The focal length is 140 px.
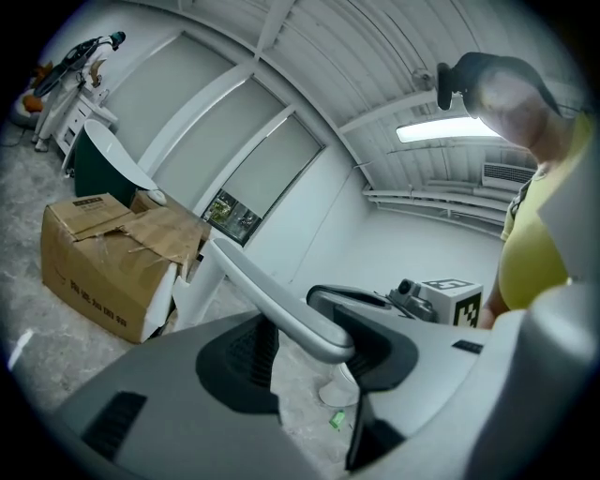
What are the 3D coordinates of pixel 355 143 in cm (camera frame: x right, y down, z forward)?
(87.3, -152.6, 192.6)

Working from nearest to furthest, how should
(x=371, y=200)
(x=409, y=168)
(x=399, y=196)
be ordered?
(x=409, y=168)
(x=399, y=196)
(x=371, y=200)

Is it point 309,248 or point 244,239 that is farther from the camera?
point 309,248

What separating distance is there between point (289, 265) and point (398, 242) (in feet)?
5.92

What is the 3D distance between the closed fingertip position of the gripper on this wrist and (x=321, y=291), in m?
0.02

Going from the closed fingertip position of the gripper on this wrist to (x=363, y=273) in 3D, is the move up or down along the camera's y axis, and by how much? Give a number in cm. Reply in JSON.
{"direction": "down", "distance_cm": 50.2}

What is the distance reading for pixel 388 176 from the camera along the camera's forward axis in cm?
213.7

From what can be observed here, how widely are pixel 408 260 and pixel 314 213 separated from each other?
1.58 m

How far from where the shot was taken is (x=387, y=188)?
2416 mm

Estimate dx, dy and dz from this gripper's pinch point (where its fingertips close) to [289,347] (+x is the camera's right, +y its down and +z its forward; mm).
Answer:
(-137, 1138, 1224)

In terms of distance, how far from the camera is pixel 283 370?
3.299ft

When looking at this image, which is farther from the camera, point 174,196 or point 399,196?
point 399,196

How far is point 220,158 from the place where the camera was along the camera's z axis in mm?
1555

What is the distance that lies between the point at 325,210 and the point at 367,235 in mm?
954

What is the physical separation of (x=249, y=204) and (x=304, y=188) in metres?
0.82

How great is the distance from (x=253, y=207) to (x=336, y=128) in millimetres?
1706

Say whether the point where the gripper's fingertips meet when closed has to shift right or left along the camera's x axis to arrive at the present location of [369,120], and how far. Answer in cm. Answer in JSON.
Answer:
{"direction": "right", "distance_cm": 82.0}

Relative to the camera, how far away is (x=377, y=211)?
8.498 feet

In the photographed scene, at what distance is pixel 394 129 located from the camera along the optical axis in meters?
1.35

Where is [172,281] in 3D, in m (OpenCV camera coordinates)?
(-0.511, 0.169, 0.434)

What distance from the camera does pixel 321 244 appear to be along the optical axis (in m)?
2.39

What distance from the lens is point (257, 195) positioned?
193.0cm

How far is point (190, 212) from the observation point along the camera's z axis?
129.0 cm

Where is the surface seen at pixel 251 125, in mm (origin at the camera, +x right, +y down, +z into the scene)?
(-674, -1568, 1571)

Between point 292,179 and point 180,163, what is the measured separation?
1584 mm

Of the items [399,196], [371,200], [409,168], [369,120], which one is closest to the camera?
[369,120]

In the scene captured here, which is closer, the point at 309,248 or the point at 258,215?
the point at 258,215
